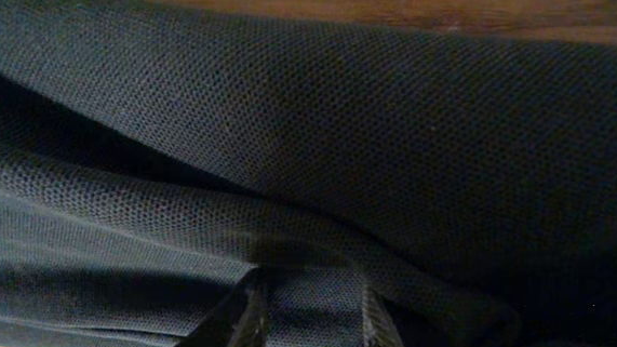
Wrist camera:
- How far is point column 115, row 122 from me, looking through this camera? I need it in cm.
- It's roughly 7.8 centimetres from the lens.
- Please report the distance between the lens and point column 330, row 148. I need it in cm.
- It's 6.9 centimetres away.
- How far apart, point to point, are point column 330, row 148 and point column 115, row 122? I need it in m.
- About 0.049 metres apart.
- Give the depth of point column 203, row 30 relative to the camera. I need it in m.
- Maybe 0.068 metres.
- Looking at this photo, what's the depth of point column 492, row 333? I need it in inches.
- Point column 492, row 333 sits about 3.2 inches away.
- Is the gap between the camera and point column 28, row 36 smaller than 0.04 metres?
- no
